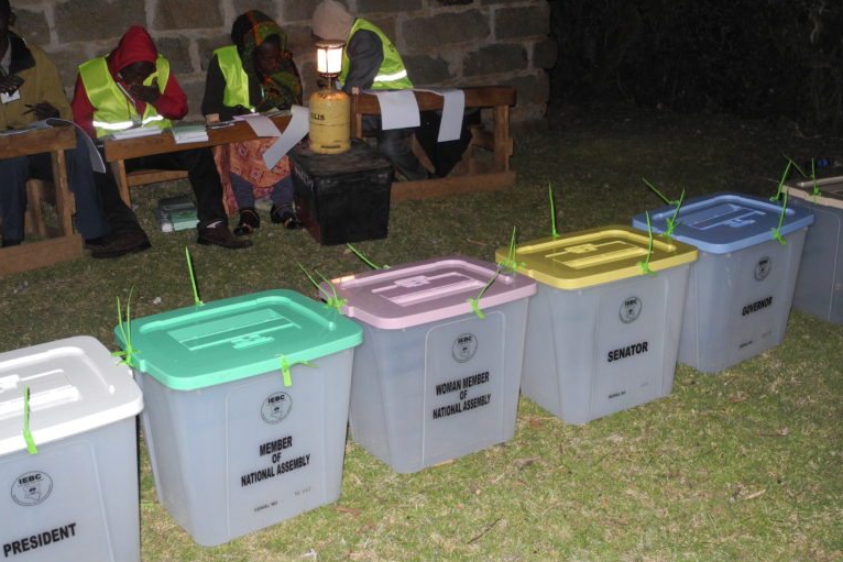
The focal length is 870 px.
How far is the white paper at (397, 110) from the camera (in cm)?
561.3
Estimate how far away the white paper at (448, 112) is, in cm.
578.5
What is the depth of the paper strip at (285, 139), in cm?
532.4
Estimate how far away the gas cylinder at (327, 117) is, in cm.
512.9
